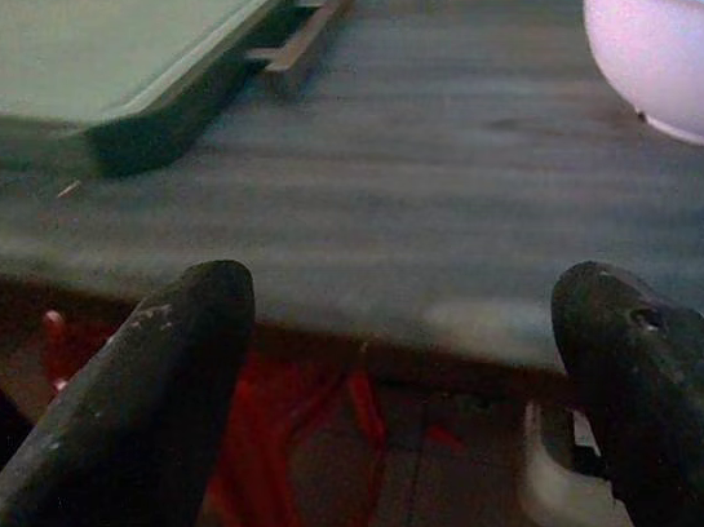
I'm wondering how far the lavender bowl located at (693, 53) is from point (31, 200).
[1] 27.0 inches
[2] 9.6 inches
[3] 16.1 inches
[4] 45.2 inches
2
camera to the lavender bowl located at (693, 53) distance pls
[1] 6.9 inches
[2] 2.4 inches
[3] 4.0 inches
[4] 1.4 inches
1
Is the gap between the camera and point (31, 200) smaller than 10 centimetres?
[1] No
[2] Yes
1
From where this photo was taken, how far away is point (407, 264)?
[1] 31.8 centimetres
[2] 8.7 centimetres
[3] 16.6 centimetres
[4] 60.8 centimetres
3
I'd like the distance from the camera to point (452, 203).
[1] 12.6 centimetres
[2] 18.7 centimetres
2
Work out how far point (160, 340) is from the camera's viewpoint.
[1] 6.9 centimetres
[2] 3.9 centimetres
1
